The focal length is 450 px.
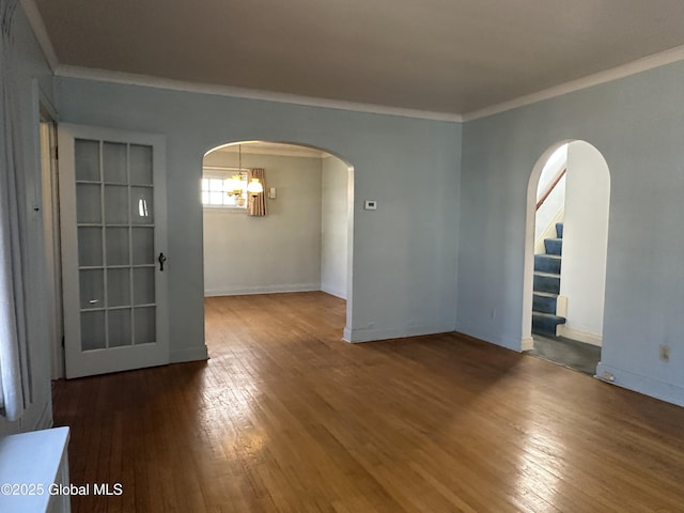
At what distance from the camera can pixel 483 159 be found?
5.40 meters

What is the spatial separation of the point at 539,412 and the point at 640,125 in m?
2.48

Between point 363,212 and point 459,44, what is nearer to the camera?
point 459,44

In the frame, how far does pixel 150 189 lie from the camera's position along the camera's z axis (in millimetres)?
4301

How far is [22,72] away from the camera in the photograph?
2.69 m

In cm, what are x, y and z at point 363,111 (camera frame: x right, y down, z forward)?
(25, -166, 521)

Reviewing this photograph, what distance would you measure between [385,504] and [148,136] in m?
3.63

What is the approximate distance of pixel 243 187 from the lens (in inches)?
309

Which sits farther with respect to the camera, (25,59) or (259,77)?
(259,77)

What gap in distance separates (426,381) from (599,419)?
53.1 inches

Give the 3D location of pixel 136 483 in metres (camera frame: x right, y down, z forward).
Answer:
(-1.10, 1.21, 2.43)

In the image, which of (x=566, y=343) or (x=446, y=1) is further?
(x=566, y=343)

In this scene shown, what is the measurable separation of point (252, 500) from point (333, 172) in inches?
275

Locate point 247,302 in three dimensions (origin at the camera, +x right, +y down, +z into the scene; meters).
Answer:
(-1.61, 0.79, 7.75)

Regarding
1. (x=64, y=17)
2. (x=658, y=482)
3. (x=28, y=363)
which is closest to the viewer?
(x=28, y=363)

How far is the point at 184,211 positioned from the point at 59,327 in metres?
1.50

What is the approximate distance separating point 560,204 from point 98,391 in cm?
645

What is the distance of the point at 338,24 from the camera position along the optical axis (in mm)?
3031

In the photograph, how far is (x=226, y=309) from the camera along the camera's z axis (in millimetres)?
7188

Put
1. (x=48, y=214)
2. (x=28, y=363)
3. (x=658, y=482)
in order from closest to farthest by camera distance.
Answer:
(x=28, y=363), (x=658, y=482), (x=48, y=214)

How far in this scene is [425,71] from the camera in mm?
3969

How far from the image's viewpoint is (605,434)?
3043 mm

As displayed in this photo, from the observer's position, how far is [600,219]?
207 inches
